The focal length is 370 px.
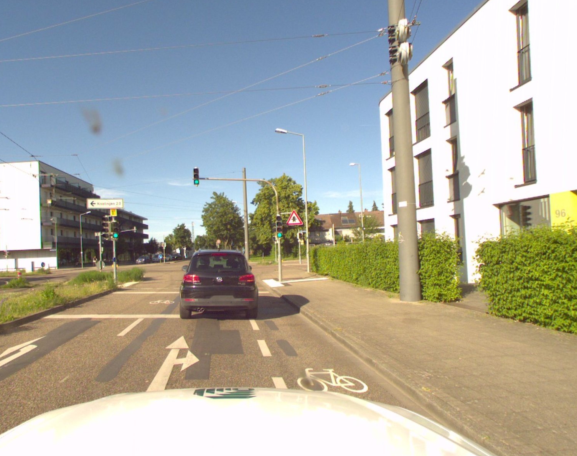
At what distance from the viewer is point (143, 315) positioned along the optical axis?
28.3 ft

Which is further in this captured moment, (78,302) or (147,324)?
(78,302)

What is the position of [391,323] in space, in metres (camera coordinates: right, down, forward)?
(1.83, 1.78, 7.42)

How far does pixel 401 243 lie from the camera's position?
10488mm

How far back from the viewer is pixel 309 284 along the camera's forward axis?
15.9 meters

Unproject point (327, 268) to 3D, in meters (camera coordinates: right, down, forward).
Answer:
(1.76, 2.06, 19.54)

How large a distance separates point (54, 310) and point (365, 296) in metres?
8.76

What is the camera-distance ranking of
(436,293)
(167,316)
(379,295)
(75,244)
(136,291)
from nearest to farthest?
(167,316)
(436,293)
(379,295)
(136,291)
(75,244)

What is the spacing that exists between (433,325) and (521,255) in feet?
6.26

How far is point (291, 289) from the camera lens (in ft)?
46.4

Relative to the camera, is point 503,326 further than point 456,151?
No

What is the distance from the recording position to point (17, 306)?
346 inches

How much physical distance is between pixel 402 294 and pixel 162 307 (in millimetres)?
6528

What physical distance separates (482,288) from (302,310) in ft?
12.4

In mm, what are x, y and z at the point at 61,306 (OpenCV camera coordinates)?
(-6341, 2147, 9271)

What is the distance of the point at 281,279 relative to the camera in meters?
18.6

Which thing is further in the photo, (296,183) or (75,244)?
(75,244)

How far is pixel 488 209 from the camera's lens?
534 inches

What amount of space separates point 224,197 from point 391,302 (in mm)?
60240

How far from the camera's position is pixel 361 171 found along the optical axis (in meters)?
32.3

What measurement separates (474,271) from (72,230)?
6695 centimetres

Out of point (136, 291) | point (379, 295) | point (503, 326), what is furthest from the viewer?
point (136, 291)

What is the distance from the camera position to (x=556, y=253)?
6.70 meters
